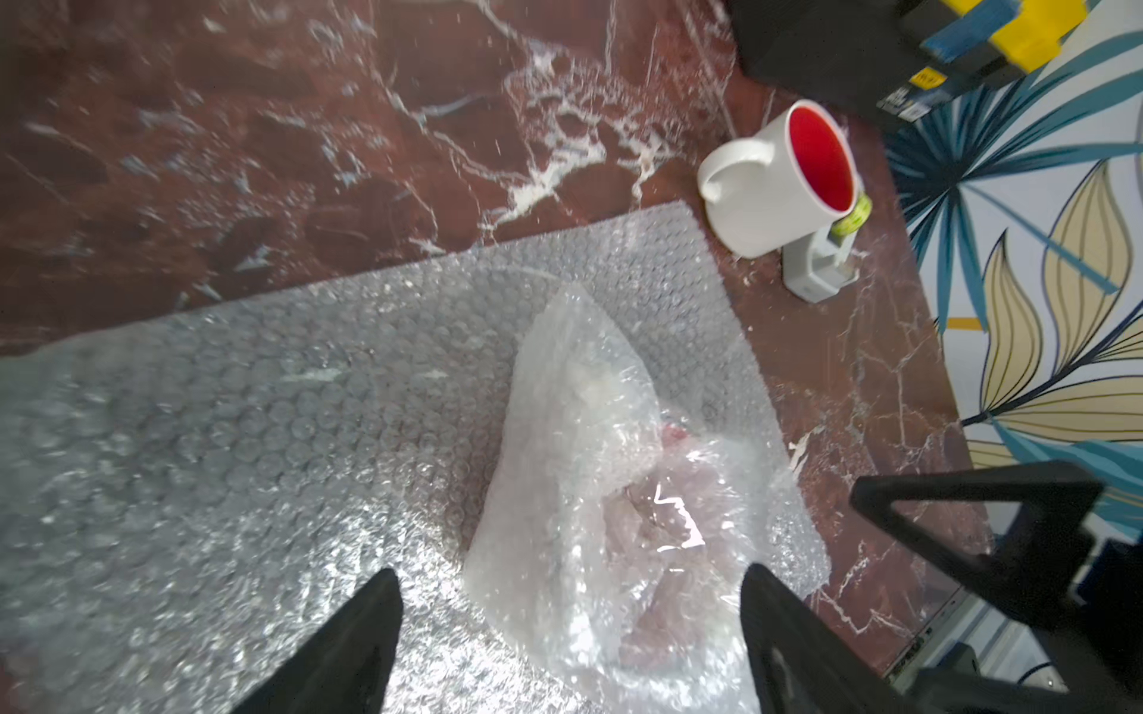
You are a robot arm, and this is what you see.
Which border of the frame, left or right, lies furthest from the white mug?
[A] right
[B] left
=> [B] left
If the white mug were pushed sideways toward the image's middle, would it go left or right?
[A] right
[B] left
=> [B] left
